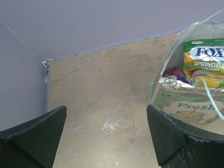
What is the projected distance from the fingertips to the purple packet at (173,74) along the approach direction (cm)? Format: JSON -> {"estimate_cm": 20.0}
How far left or right should I steer the arm to line up with the bag at (181,105) (cm)? Format: JSON Use signs: + is right. -> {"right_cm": 17.3}
Gripper needs to go left or right to reach the green packet at (204,60)? Format: JSON -> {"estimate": "right"}
sideways offset the purple packet at (173,74) vs gripper
I need it in cm. Format: JSON Use signs: + is right. -> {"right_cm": 18.2}
Approach-axis distance from fingertips to the green packet at (204,60), please. I need it in cm. Format: JSON -> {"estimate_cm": 18.0}
How much more forward travel do the fingers need to be level with the bag at (181,105) (cm)? Format: JSON -> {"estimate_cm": 10.0}
